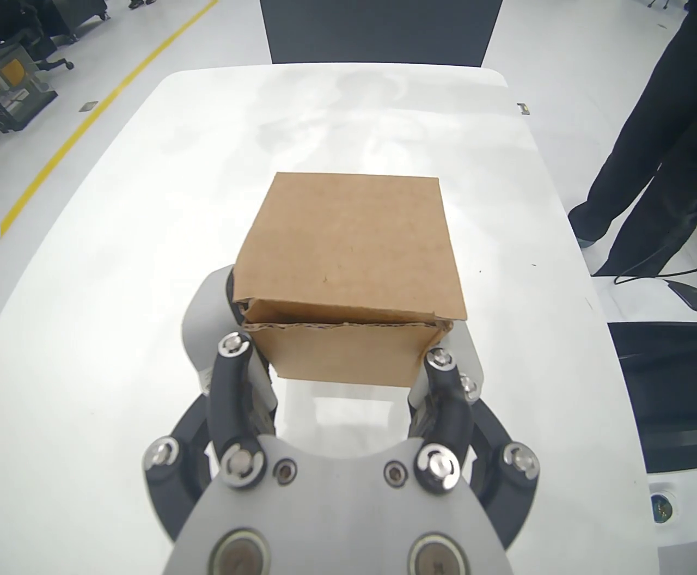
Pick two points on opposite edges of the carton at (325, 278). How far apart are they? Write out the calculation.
True span ≈ 7.8 cm
Opposite edges: (233, 274), (460, 284)
Span in pixels = √((460 - 233)² + (284 - 274)²) = 227 px
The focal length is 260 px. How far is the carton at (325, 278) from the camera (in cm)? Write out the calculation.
Depth = focal length × true span / span in pixels = 260 × 7.8 / 227 = 8.9 cm
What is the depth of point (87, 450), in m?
0.188
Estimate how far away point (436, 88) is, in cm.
38.8
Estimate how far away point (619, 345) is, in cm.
56.3
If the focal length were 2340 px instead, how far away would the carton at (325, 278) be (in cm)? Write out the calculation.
Depth = focal length × true span / span in pixels = 2340 × 7.8 / 227 = 80.4 cm
